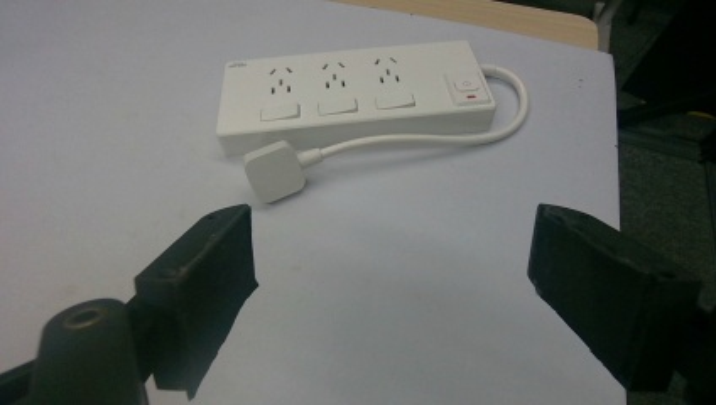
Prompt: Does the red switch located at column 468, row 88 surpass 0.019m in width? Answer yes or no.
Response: Yes.

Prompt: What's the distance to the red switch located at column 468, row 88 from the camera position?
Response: Approx. 28.4cm.

